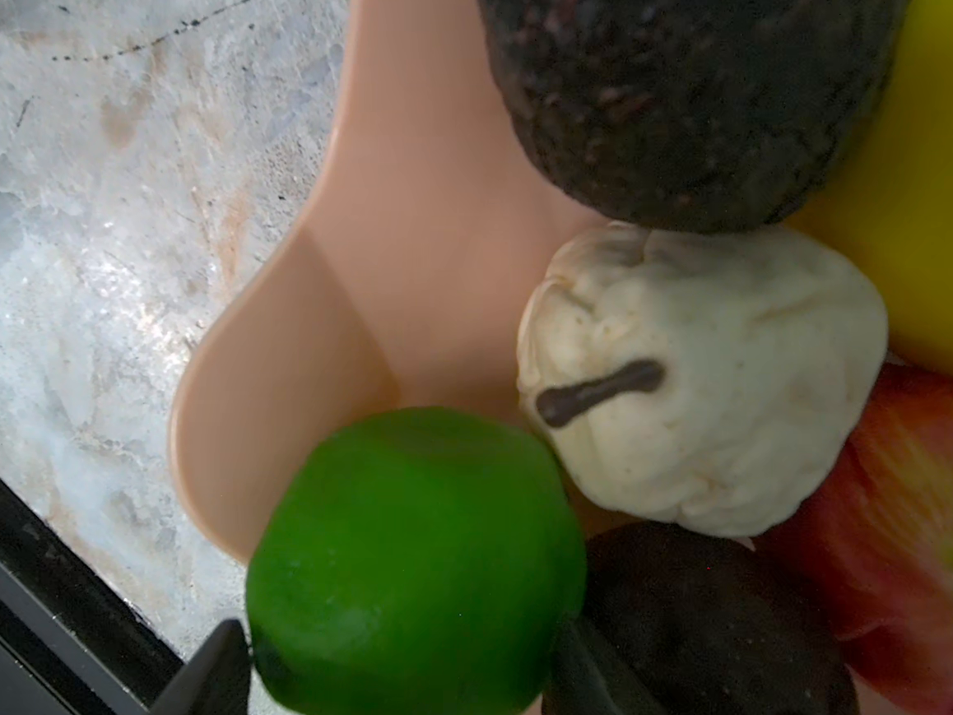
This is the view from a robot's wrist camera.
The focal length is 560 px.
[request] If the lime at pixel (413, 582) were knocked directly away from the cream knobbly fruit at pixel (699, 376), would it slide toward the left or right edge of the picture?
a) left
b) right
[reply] a
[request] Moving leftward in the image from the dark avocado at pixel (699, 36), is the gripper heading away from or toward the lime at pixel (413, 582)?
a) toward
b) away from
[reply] a
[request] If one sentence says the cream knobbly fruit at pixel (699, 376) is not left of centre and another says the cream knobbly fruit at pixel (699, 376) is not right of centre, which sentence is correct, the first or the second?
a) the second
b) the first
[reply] b
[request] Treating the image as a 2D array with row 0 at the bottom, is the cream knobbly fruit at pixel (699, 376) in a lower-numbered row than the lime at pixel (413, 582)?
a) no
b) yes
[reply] a
